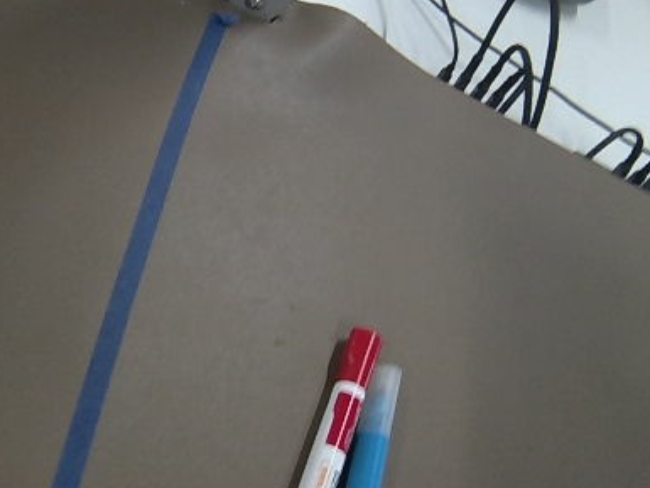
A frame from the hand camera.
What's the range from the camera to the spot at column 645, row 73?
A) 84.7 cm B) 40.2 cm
A
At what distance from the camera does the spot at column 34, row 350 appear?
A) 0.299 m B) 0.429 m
A
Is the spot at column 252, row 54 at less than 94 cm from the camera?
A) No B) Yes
B
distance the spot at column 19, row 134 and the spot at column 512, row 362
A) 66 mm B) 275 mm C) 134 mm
B
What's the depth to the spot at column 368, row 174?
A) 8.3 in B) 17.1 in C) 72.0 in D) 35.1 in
B
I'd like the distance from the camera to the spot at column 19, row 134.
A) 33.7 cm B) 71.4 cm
A
